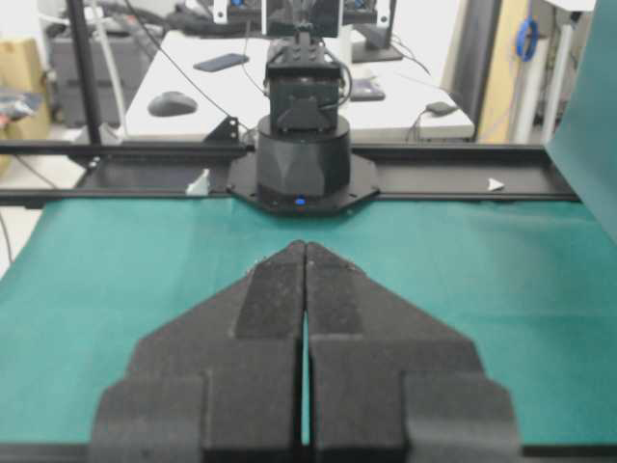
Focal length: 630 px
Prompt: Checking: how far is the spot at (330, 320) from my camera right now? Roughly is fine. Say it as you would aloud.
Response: eleven centimetres

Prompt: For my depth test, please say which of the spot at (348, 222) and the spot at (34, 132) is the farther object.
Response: the spot at (34, 132)

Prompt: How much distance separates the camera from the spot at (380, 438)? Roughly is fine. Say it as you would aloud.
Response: eight centimetres

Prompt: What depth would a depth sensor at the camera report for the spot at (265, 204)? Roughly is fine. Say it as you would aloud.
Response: seventy-seven centimetres

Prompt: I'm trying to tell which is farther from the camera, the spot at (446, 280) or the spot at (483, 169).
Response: the spot at (483, 169)

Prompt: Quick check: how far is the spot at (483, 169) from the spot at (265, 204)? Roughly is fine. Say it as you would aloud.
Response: thirty-five centimetres

